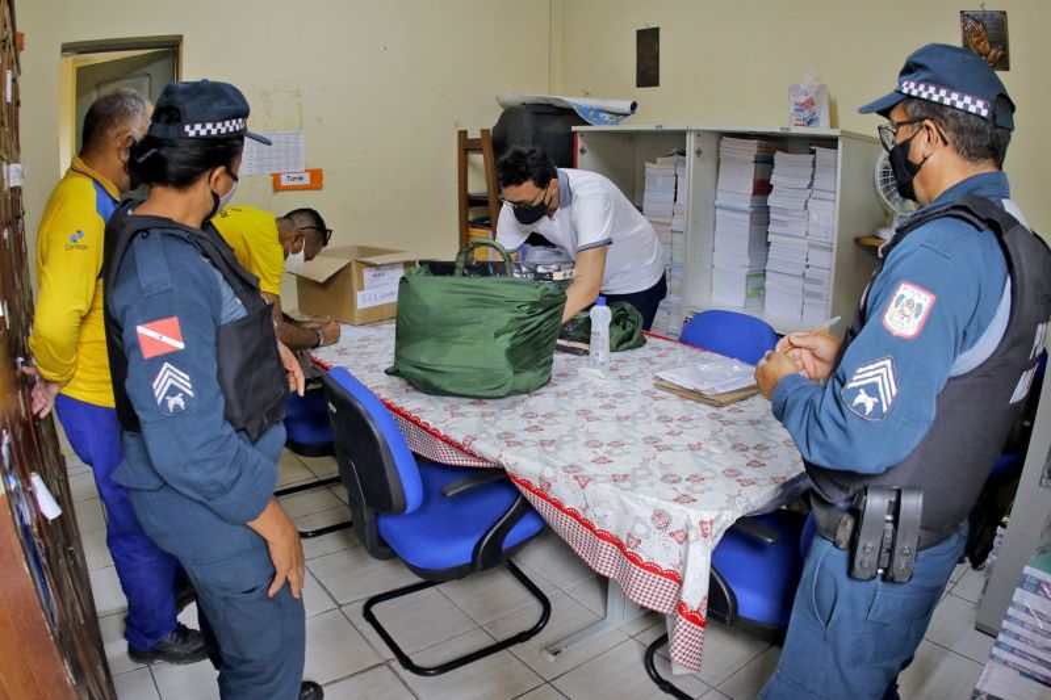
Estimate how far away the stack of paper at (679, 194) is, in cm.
367.4
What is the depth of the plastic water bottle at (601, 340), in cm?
238.5
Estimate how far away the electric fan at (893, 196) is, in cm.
311.1
